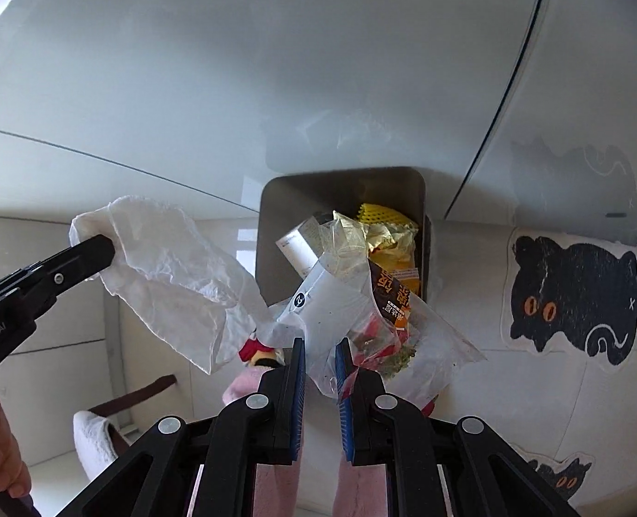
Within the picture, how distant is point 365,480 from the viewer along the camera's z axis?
1.210 ft

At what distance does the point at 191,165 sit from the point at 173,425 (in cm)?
30.9

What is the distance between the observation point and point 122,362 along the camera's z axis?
3.161 ft

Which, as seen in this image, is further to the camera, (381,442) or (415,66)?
(415,66)

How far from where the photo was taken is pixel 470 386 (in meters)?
0.556

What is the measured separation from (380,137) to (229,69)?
0.135m

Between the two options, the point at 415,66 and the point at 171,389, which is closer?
the point at 415,66

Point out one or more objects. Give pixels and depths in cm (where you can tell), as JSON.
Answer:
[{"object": "bin", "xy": [280, 214], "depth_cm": 36.2}, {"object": "white slipper", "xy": [95, 437]}, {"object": "clear plastic snack bag", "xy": [354, 307]}, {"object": "black cat-shaped mat", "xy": [576, 293]}]

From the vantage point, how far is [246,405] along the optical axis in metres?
0.071

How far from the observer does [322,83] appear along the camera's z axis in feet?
0.498

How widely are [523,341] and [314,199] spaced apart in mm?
573

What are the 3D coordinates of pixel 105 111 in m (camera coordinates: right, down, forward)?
(-0.165, -0.119, 0.153)

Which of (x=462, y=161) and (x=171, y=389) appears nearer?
(x=462, y=161)

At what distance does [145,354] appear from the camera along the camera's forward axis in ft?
2.970

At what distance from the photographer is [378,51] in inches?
4.56

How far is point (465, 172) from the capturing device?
26.9 centimetres

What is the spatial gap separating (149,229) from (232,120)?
0.399 ft

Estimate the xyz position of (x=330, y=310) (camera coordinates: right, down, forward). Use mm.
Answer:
(5, 20, 108)
